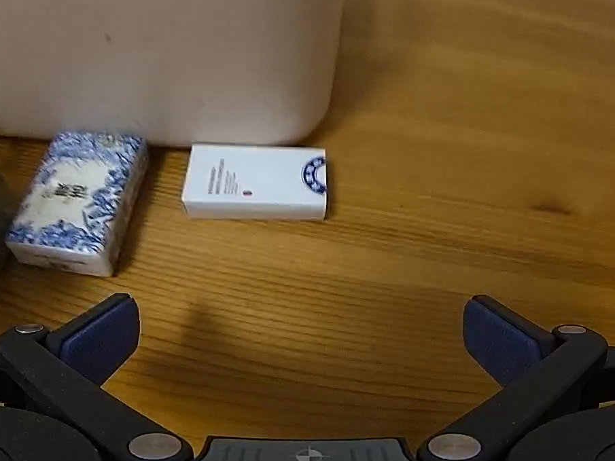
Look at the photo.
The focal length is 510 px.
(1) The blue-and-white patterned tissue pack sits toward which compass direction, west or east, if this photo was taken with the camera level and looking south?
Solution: east
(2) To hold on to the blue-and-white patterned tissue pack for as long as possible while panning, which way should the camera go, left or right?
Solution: left
